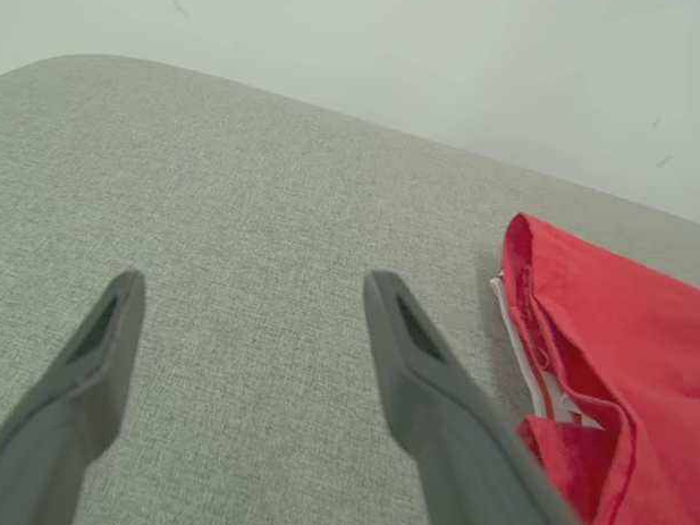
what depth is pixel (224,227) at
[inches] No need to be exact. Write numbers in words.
eleven inches

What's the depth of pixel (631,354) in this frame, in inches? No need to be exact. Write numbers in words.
ten inches

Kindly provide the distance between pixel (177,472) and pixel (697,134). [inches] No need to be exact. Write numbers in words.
twenty-five inches

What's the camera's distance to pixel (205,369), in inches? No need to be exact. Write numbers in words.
eight inches

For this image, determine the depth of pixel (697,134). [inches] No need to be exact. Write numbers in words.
twenty-five inches

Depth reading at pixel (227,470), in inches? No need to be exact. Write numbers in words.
seven inches

